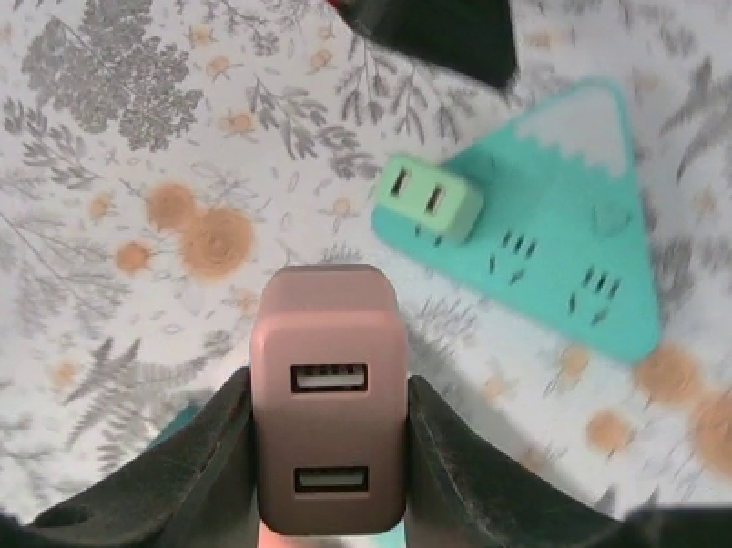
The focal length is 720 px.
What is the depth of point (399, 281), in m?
0.391
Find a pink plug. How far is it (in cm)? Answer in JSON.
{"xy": [325, 350], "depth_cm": 11.7}
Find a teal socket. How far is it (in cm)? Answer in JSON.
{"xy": [579, 252], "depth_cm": 33.4}
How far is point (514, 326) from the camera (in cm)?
36.9
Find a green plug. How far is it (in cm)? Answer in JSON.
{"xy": [425, 197], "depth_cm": 31.5}
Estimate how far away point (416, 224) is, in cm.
36.4
